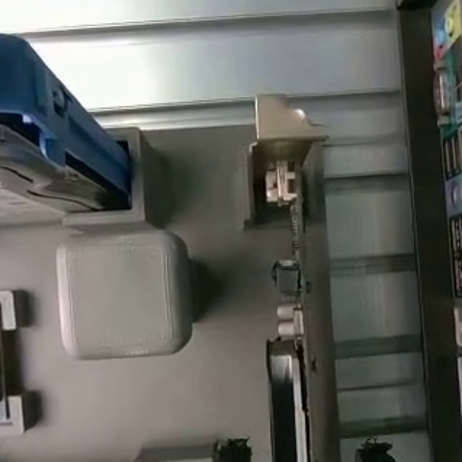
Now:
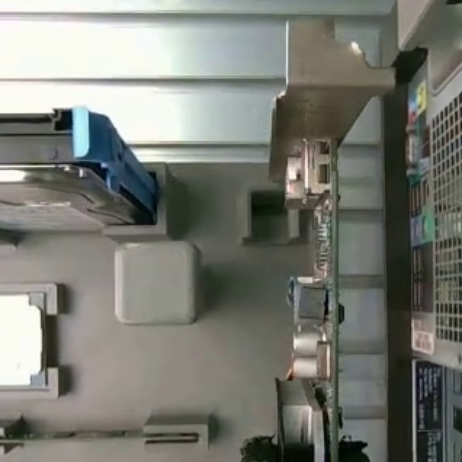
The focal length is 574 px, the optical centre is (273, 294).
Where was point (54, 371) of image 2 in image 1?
[16, 399]
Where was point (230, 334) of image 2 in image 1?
[231, 340]
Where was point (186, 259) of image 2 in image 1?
[164, 249]
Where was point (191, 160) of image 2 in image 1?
[175, 126]
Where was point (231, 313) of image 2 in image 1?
[231, 313]
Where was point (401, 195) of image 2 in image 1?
[433, 151]
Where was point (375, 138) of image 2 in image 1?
[394, 83]
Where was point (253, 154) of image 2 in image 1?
[251, 114]
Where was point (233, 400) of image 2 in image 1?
[240, 420]
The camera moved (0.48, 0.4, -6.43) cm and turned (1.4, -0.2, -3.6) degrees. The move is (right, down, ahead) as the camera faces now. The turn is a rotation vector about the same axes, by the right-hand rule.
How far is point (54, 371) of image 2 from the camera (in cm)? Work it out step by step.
Same point in image 1: (16, 399)
Lens distortion: small
With the camera's turn undone = (16, 399) rotated by (-1.4, 0.2, 3.6) degrees = (11, 397)
Disparity in x = 11 - 54 = -43 px
Pixels from centre = 11 - 273 = -262 px
Depth = (focal length * move right - pixels from centre * move ahead) / disparity = (574 * 0.48 - (-262) * (-6.43)) / (-43) = (275.52 - 1684.66) / (-43) = -1409.14 / (-43) = 32.8 cm
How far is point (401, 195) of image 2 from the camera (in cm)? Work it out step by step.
Same point in image 1: (433, 151)
Lens distortion: small
With the camera's turn undone = (433, 151) rotated by (-1.4, 0.2, 3.6) degrees = (442, 176)
Disparity in x = 442 - 401 = 41 px
Pixels from centre = 442 - 273 = 169 px
Depth = (focal length * move right - pixels from centre * move ahead) / disparity = (574 * 0.48 - 169 * (-6.43)) / 41 = (275.52 - (-1086.67)) / 41 = 1362.19 / 41 = 33.2 cm
